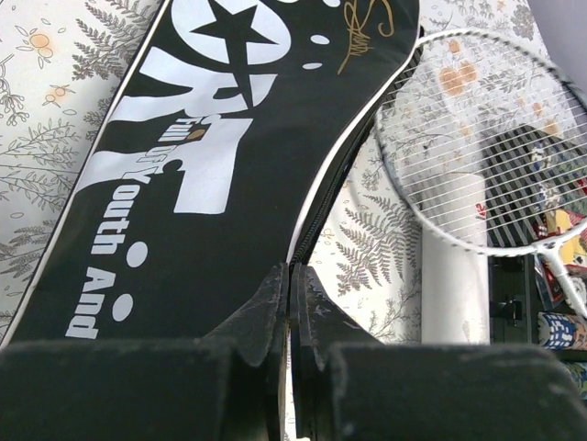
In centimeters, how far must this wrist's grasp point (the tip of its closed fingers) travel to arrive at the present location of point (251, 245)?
2.5

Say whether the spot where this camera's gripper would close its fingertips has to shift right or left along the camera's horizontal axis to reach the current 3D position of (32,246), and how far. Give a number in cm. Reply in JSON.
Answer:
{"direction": "left", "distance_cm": 19.2}

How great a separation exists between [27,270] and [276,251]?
226 mm

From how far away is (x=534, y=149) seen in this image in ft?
1.518

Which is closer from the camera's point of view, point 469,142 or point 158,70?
point 158,70

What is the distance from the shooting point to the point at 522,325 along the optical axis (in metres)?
0.422

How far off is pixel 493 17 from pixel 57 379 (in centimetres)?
70.1

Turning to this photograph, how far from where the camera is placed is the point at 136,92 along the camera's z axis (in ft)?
0.989

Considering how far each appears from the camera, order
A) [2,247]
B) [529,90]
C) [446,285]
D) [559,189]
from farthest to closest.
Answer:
[529,90]
[559,189]
[446,285]
[2,247]

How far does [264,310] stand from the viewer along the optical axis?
0.096 metres

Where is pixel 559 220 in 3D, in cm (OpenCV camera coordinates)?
(30.5, -0.1, 44.1)

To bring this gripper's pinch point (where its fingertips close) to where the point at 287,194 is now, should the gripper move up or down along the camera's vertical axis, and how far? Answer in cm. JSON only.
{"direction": "up", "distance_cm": 3.2}

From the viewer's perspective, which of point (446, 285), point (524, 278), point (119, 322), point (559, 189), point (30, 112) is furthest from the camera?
point (559, 189)

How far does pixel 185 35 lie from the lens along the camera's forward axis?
327mm

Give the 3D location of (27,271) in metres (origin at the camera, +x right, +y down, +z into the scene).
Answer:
(-0.193, 0.037, 0.286)

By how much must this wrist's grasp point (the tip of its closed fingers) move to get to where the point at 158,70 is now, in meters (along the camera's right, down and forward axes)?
(-0.107, -0.138, 0.162)

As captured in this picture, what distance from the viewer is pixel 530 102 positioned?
1.891ft

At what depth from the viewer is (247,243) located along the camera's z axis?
0.542 feet

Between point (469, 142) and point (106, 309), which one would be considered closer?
point (106, 309)

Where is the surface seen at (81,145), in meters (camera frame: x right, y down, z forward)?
(-0.169, -0.059, 0.315)

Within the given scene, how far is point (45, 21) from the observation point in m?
0.319

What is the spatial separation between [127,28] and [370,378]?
39.3 centimetres

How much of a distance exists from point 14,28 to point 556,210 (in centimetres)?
55.3

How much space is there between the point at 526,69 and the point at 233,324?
26.24 inches

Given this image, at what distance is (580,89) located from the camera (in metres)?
0.618

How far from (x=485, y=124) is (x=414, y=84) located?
0.408ft

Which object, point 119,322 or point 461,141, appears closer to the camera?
point 119,322
